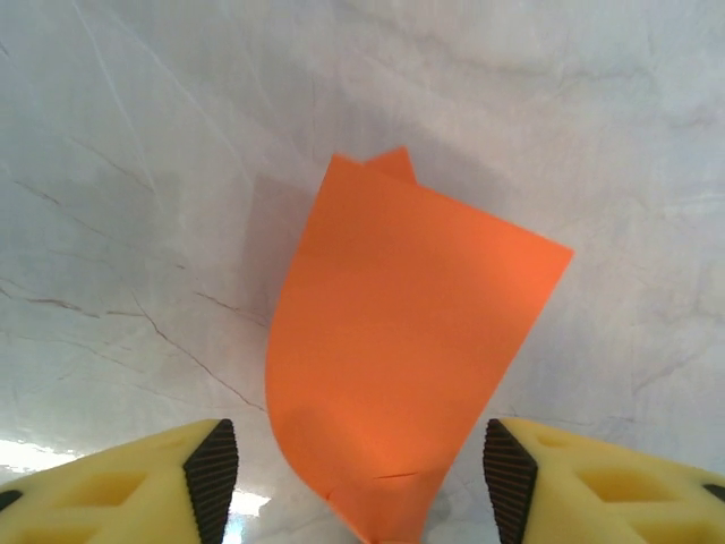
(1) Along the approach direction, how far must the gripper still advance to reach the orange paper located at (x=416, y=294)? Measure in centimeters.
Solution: Approximately 5.7 centimeters.
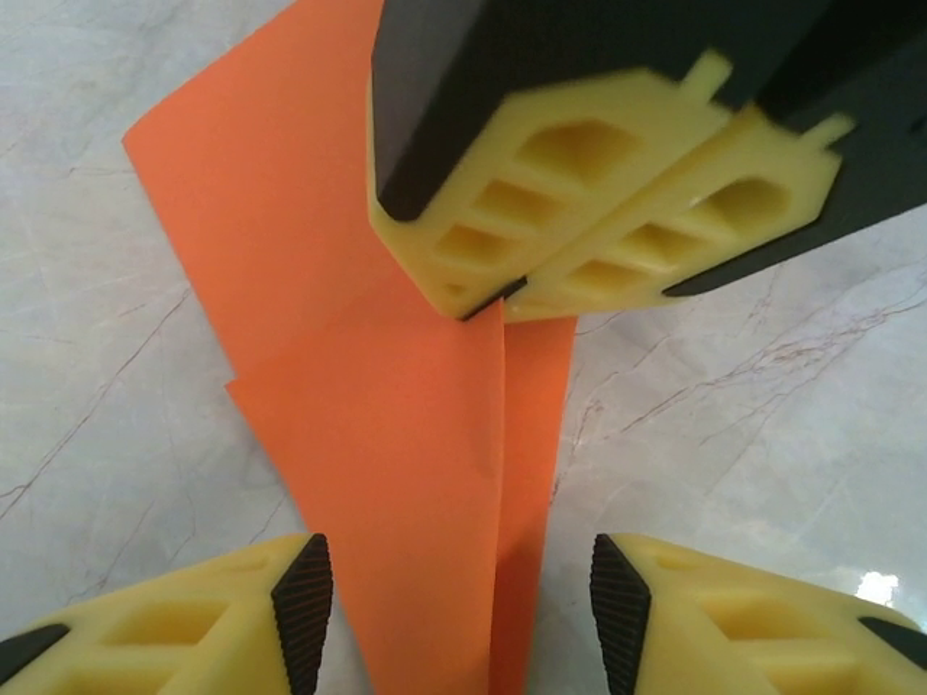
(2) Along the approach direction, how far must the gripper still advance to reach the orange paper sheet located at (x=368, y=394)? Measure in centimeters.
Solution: Approximately 3.7 centimeters.
